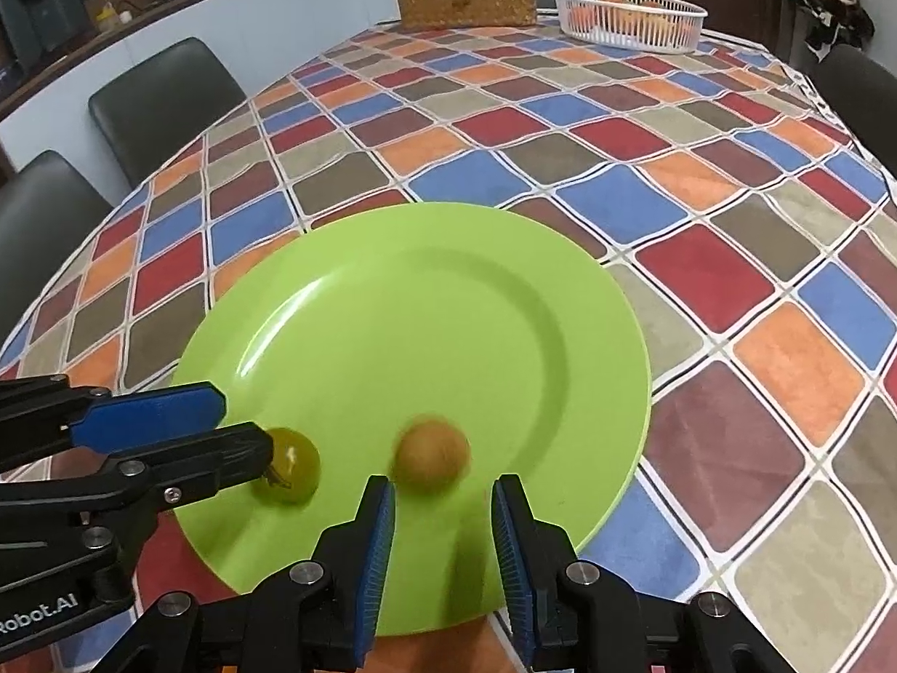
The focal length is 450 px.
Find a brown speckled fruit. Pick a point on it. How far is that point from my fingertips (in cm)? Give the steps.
Where the fingertips would meet: at (446, 491), depth ≈ 12.9 cm
Brown speckled fruit: at (434, 452), depth ≈ 15.4 cm
Forward = object depth - fingertip depth = 15.4 - 12.9 = 2.5 cm
Right of the fingertips ≈ -0.4 cm
Down from the fingertips ≈ -0.7 cm
Distance = √(forward² + right² + down²) = √(2.5² + (-0.4)² + (-0.7)²) = 2.6 cm
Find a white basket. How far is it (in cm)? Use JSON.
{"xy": [600, 15], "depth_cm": 49.6}
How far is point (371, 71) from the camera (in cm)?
52.3
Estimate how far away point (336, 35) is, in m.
1.330
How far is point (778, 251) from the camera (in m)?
0.221
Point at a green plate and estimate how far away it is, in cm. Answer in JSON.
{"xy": [466, 314], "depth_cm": 21.3}
